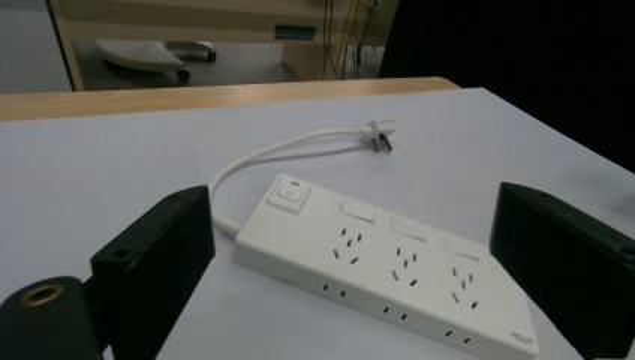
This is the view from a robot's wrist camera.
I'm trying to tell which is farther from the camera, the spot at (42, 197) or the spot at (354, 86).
the spot at (354, 86)
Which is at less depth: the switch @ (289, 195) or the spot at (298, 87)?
the switch @ (289, 195)
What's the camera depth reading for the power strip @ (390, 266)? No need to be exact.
about 23 cm
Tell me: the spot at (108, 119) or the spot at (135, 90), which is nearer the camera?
the spot at (108, 119)
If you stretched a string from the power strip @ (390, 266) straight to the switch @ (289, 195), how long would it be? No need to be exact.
about 9 cm
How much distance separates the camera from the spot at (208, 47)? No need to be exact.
about 186 cm
